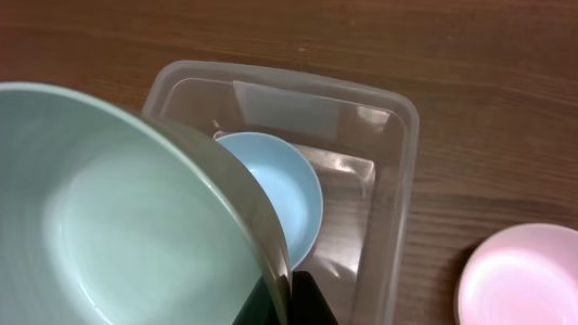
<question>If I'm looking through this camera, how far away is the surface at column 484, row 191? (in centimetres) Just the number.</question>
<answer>29.9</answer>
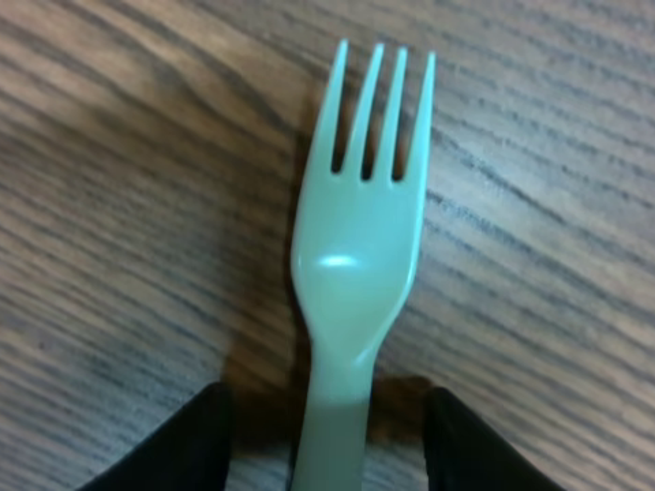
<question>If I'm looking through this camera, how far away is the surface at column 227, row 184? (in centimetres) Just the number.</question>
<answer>9.3</answer>
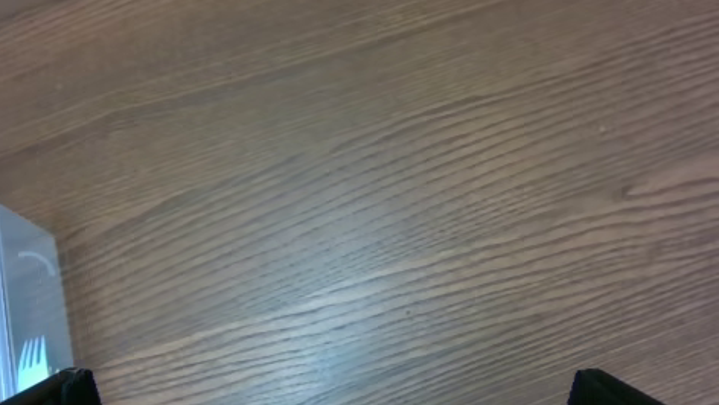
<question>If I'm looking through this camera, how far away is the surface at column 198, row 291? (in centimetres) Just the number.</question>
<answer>39.2</answer>
